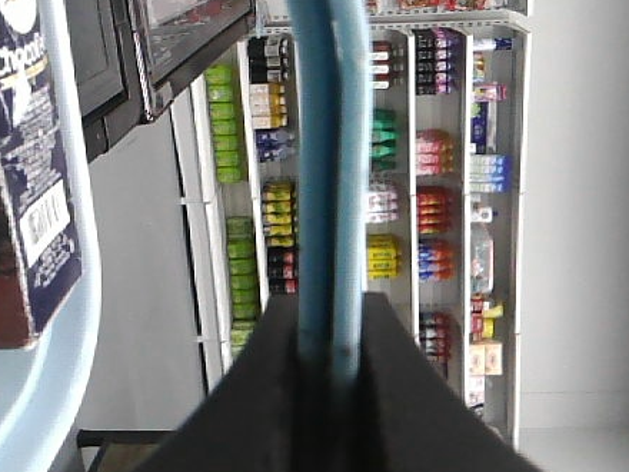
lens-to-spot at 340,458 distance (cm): 9.9
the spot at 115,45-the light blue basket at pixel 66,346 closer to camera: light blue basket at pixel 66,346
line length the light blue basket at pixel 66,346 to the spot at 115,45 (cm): 55.3
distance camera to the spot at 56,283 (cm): 22.1
